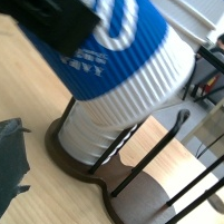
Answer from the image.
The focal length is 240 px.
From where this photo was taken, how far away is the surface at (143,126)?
Around 485 mm.
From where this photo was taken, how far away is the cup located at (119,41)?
Around 113 mm.
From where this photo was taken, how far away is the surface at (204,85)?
Around 3669 mm.
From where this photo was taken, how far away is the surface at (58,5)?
Around 95 mm.
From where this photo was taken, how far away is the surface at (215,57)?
Around 1075 mm.
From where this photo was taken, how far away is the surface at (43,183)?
Around 255 mm.
